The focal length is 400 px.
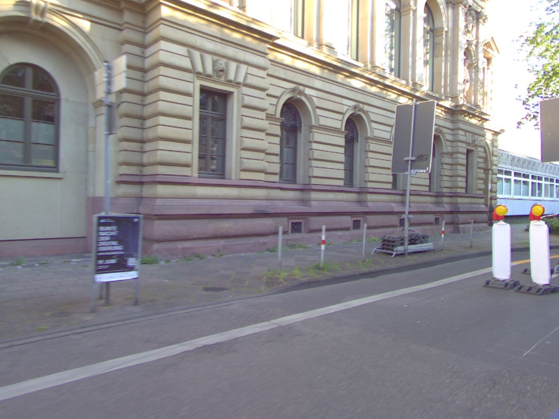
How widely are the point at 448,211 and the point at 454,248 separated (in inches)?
271

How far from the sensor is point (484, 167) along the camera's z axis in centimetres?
2166

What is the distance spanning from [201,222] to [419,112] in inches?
278

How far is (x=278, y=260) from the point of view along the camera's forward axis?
30.6ft

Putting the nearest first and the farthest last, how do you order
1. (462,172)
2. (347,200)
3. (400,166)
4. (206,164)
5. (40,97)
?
1. (40,97)
2. (206,164)
3. (400,166)
4. (347,200)
5. (462,172)

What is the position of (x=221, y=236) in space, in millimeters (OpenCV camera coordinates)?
(-1440, 643, 9912)

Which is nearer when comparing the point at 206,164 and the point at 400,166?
the point at 206,164

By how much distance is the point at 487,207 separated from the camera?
21.5 meters

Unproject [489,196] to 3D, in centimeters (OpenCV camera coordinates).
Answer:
(1258, -77, 2517)

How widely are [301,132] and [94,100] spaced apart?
6384mm

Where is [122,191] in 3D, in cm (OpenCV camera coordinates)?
(-356, -39, 895)

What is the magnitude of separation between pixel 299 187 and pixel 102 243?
26.9ft

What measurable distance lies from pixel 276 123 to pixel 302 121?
59.3 inches

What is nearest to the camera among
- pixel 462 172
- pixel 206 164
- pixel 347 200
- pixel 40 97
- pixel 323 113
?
pixel 40 97

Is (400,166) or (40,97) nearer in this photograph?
(40,97)

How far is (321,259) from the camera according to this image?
358 inches

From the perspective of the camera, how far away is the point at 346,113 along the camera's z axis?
14.0 m

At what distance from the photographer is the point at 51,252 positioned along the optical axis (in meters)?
8.68

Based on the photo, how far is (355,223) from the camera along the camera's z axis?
47.6 ft

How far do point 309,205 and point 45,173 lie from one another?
23.9 feet

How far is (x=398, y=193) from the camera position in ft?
55.9

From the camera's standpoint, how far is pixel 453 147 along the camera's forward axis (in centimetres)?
1968

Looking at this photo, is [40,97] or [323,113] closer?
[40,97]
